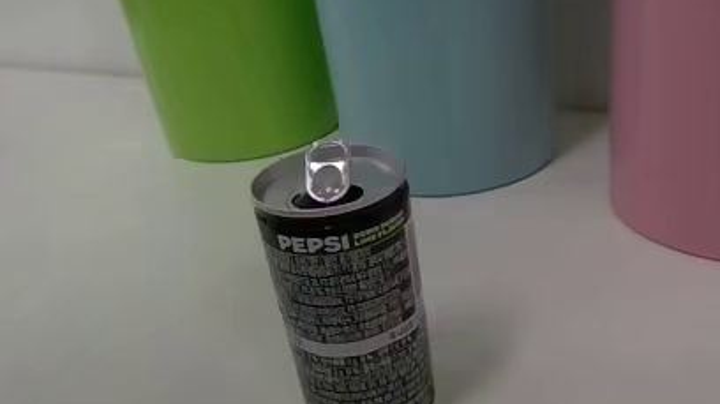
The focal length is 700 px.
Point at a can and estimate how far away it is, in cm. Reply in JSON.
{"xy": [345, 277], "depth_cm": 22.2}
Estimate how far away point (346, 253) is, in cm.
21.8
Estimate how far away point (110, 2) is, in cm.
73.6
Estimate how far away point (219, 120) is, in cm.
51.5
